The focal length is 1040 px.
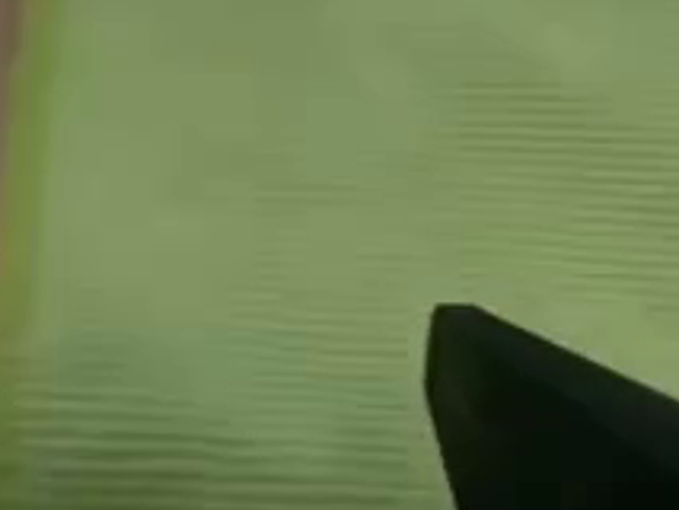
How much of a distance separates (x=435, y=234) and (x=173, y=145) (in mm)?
39

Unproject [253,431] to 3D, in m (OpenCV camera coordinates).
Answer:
(-0.012, 0.023, 0.139)

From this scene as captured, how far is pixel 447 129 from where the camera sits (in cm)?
16.0

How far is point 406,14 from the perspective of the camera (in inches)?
6.53

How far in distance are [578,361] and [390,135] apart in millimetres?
67

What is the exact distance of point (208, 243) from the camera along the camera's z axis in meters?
0.147

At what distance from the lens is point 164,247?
0.145 metres

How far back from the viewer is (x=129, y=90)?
0.498ft

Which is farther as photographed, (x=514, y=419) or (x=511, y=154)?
(x=511, y=154)

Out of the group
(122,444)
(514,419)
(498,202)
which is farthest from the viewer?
(498,202)

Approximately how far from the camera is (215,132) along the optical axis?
0.153 m

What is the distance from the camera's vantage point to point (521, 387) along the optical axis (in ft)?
0.306

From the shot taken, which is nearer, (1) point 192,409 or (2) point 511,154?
(1) point 192,409

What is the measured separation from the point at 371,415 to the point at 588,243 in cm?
4.1

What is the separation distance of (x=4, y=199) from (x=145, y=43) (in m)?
0.033

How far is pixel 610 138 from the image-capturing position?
0.164 m

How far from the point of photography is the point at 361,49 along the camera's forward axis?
0.532 feet

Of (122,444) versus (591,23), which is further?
(591,23)

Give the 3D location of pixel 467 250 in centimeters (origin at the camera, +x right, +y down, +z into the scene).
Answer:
(1.7, -0.1, 15.4)

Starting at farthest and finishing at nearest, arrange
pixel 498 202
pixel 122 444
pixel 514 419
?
pixel 498 202, pixel 122 444, pixel 514 419

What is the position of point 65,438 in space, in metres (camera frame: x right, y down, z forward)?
(-0.036, 0.024, 0.133)
